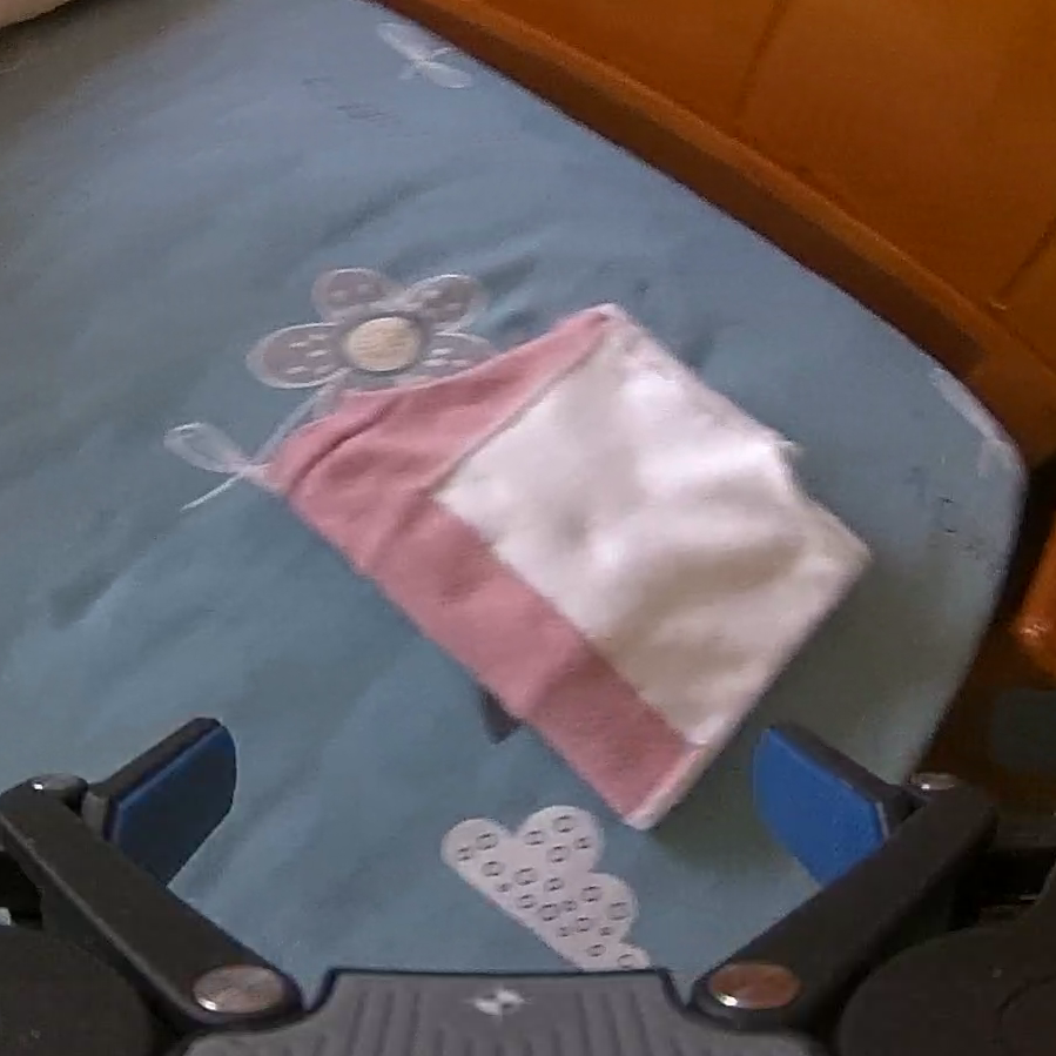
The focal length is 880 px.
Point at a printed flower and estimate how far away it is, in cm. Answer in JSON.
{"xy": [378, 334], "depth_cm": 57.2}
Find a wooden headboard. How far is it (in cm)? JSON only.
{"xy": [999, 21], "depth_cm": 44.3}
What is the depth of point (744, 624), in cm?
47.0
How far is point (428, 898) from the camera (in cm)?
41.5
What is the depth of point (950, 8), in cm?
46.0
